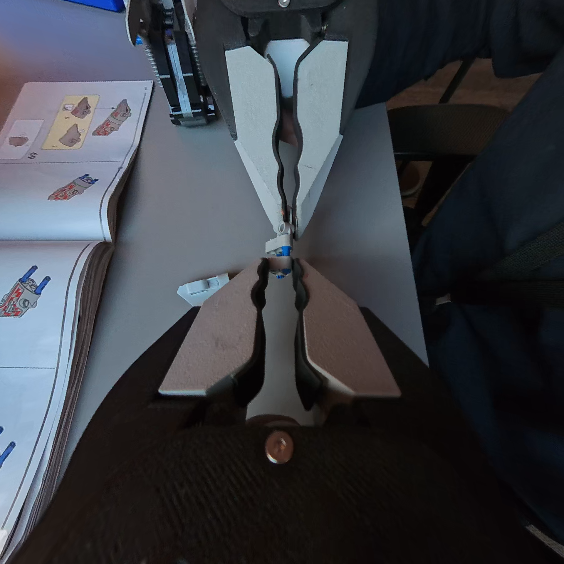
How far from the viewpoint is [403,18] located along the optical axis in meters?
0.20

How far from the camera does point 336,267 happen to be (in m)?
0.18

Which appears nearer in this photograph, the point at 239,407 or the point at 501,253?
the point at 239,407

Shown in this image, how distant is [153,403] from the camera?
0.06 meters

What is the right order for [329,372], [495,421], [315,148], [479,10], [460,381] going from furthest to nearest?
[479,10]
[460,381]
[495,421]
[315,148]
[329,372]

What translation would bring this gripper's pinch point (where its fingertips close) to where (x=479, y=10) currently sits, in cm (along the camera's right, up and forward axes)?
(17.7, 22.8, 5.9)

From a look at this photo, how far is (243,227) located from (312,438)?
6.34 inches

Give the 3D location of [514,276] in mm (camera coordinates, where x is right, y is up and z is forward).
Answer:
(166, 4, 169)

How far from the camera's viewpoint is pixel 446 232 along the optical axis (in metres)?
0.23

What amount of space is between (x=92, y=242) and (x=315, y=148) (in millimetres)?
159

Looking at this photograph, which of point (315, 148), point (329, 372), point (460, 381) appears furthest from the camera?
point (460, 381)

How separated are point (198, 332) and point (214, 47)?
144 millimetres

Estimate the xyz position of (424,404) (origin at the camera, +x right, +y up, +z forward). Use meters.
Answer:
(0.037, -0.032, 0.062)

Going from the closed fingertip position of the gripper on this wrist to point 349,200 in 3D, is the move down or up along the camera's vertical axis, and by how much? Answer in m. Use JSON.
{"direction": "up", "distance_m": 0.053}

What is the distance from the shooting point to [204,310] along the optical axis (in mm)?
92

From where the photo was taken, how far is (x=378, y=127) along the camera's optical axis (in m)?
0.23

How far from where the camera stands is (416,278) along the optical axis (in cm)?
25.2

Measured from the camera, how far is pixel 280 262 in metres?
0.14

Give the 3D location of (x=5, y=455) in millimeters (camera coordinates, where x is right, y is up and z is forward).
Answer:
(-149, -94, 128)

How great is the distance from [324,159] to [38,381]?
0.688ft

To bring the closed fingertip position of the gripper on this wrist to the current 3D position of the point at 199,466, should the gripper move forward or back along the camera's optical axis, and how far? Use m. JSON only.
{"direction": "back", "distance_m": 0.105}

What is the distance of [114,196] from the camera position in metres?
0.18

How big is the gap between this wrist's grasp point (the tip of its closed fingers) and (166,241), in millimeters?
95

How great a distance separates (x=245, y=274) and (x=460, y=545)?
10.0 centimetres

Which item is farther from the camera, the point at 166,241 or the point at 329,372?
the point at 166,241

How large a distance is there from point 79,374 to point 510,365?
11.10 inches
